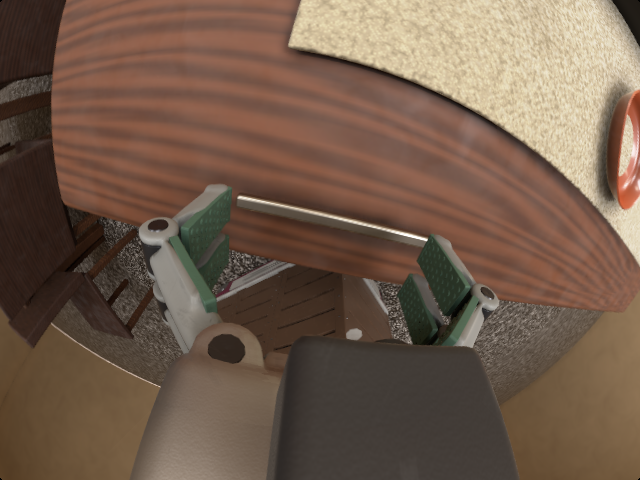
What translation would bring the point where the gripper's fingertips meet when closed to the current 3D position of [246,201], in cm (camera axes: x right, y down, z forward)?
(-5.3, -3.1, 2.0)

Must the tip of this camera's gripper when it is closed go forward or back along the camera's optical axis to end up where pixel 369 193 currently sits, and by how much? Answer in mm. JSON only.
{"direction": "forward", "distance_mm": 24}

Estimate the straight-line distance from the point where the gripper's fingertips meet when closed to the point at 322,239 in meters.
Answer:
0.045

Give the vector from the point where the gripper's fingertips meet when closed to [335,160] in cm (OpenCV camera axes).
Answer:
(0.7, -5.6, 1.2)

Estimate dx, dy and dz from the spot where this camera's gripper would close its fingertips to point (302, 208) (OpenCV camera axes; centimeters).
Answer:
(-1.5, -2.6, 2.4)

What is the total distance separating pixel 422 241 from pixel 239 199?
0.445 feet

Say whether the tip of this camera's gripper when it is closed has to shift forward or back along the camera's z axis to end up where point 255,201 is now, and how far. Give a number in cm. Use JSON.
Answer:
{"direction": "forward", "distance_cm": 2.1}

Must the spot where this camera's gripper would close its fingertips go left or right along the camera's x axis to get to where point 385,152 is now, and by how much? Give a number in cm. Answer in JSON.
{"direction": "right", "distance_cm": 3.9}

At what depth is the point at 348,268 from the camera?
0.638ft

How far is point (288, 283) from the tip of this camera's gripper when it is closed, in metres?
0.757

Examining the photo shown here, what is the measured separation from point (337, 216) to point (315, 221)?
0.015 meters

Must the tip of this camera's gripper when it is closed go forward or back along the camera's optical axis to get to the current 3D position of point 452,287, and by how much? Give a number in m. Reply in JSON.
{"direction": "back", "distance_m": 0.037}

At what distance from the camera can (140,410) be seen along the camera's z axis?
2090 mm

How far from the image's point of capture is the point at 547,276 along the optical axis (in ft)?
0.655

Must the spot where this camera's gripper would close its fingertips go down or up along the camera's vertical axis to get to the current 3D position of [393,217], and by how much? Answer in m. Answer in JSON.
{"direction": "up", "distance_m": 0.021}

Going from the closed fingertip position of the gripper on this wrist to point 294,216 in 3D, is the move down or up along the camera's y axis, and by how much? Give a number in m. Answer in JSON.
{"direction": "up", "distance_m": 0.021}

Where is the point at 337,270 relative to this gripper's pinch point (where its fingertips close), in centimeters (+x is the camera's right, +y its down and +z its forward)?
(1.1, 2.0, 6.2)

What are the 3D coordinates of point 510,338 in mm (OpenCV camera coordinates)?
(1753, 906, 1588)

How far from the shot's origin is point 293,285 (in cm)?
83.8
